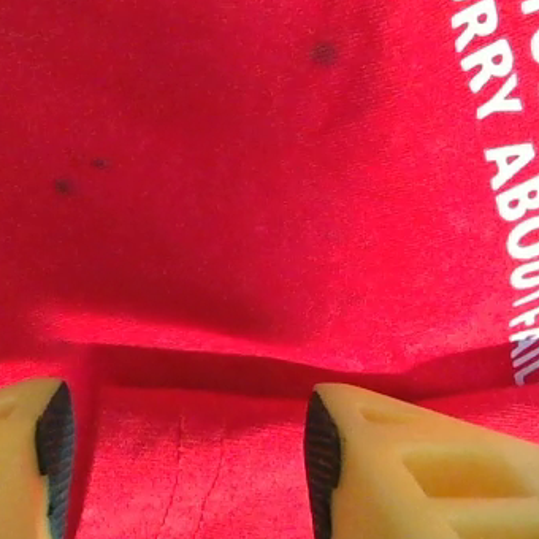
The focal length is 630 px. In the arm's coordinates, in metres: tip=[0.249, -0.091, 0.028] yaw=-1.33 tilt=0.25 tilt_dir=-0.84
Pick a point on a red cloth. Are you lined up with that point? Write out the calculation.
Red cloth: pixel (84, 91)
Where the gripper would land: (171, 359)
Gap right in the image ≈ -0.012 m
Gap up in the image ≈ 0.047 m
Image right, in the arm's axes = (cos(yaw), sin(yaw)) = (cos(-1.33), sin(-1.33)) = (0.238, -0.971)
Image up, in the arm's axes = (-sin(yaw), cos(yaw)) = (0.971, 0.238)
Move = gap right × image right + gap up × image up = -0.012 × (0.238, -0.971) + 0.047 × (0.971, 0.238) = (0.043, 0.023) m
New position = tip + move = (0.249, -0.091) + (0.043, 0.023) = (0.292, -0.068) m
Distance to move = √(0.043² + 0.023²) = 0.049 m
Lined up (within 0.02 m)? 0.049 ≥ 0.02, so no
